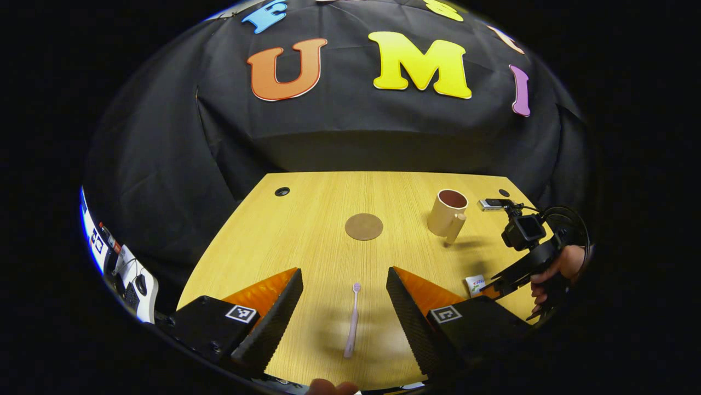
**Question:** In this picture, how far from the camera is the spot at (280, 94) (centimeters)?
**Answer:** Looks like 39.9 cm.

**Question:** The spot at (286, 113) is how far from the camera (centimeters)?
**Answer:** 43.5 cm.

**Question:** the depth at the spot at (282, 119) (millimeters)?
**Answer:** Close to 445 mm.

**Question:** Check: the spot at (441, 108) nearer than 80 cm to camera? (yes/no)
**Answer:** yes

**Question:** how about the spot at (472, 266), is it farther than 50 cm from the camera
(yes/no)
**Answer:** no

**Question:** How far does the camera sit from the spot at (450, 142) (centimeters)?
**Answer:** Its depth is about 45.5 cm.

